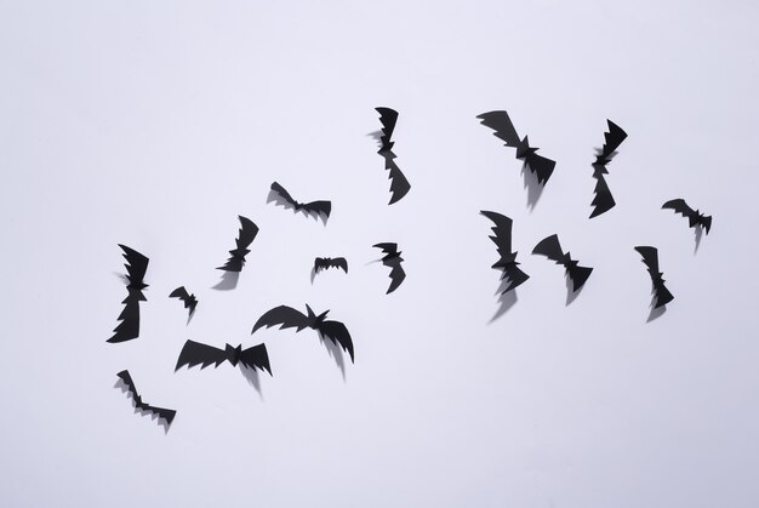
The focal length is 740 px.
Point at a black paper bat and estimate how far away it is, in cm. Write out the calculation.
Location: (307, 323)
Edges: (263, 313), (352, 340)
Size in the image = √((352 − 263)² + (340 − 313)²) = 93 px
Real size ≈ 9.8 cm
Distance = focal length × real size / size in the image = 740 × 9.8 / 93 = 78.0 cm
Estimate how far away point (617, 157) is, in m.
0.83
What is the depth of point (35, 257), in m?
0.78
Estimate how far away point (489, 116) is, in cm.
80.8
